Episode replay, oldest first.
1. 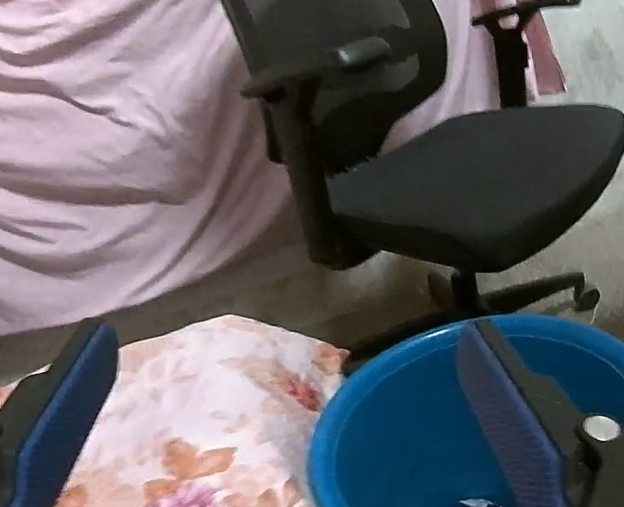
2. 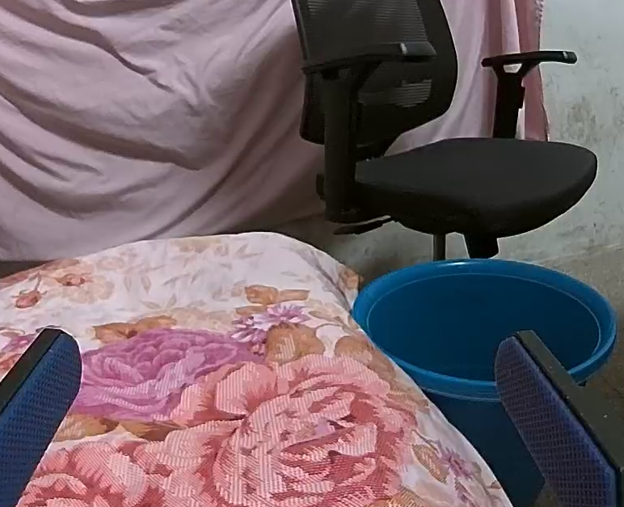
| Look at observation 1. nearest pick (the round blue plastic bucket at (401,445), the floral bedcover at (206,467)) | The floral bedcover |
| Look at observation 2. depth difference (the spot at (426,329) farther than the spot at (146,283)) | 94 millimetres |
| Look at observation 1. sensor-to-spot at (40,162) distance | 1034 millimetres |
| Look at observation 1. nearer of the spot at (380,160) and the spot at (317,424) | The spot at (317,424) |
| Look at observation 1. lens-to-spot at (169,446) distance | 333 millimetres |
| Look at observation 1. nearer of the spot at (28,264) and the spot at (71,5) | The spot at (71,5) |
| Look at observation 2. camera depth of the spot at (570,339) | 484 millimetres |
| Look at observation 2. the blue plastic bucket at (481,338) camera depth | 585 millimetres |
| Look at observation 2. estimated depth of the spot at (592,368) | 361 millimetres |
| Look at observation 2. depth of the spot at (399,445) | 247 millimetres |
